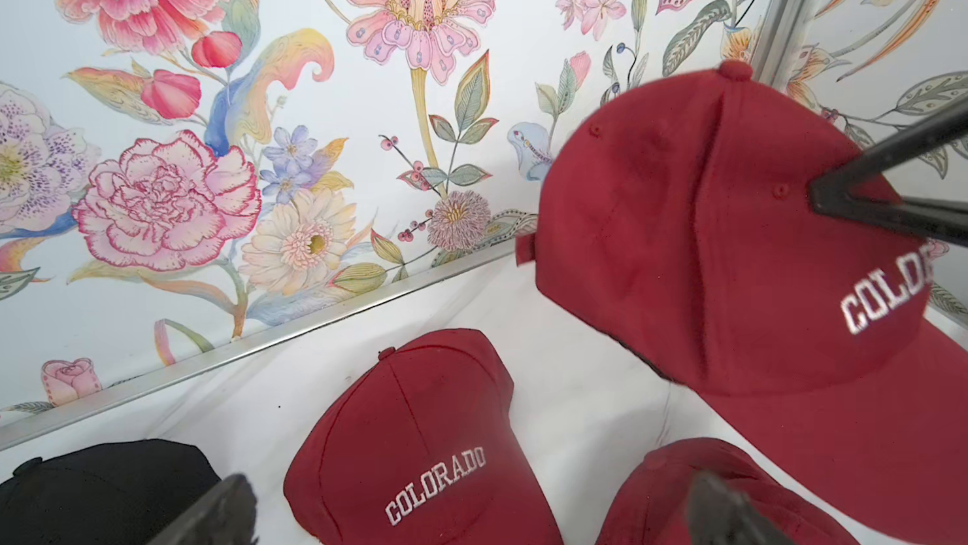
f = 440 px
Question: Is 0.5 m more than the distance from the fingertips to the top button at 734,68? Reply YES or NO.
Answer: YES

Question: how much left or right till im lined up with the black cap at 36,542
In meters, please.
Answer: Just about 0.275 m to the left.

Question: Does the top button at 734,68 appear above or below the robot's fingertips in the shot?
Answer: In the shot, the top button at 734,68 is above the robot's fingertips.

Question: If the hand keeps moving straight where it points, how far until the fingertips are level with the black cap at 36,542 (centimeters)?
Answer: 10.7 cm or so.

